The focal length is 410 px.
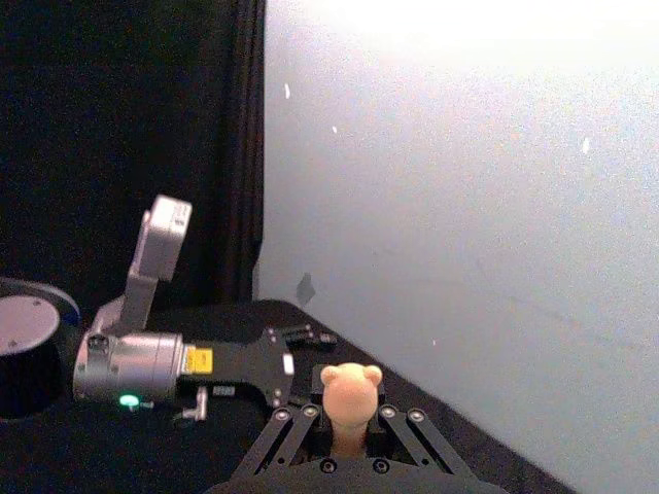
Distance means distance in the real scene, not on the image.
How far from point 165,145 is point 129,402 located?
0.695m

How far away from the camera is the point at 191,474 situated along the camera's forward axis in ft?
1.304

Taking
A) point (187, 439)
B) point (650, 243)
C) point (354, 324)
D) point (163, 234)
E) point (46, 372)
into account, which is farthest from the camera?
point (354, 324)

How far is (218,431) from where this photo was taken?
46.3cm

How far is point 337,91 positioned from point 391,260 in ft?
1.085

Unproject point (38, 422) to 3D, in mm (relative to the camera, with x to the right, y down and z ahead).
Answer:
(-317, 193, 442)

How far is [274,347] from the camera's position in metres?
0.378

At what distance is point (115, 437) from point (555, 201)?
1.781 ft

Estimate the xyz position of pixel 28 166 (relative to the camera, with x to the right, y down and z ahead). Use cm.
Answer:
(-57.3, -15.6, 77.1)

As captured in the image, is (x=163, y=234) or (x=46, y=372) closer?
(x=163, y=234)

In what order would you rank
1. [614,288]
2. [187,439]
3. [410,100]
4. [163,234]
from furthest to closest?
1. [410,100]
2. [187,439]
3. [614,288]
4. [163,234]

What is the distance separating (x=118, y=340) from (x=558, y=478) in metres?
0.480

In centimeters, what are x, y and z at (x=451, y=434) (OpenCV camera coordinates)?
(15.4, 23.3, 50.0)

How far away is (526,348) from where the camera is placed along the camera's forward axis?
475 mm

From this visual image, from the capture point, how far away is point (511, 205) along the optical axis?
0.483 m

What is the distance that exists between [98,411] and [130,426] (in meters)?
0.051

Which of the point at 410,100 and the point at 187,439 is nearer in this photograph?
the point at 187,439

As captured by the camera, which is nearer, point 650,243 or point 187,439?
point 650,243

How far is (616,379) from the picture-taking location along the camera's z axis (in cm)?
40.2

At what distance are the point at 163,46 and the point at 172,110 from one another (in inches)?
5.06

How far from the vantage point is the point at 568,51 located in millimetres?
422

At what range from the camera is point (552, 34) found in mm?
434

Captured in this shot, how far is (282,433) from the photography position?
123 millimetres
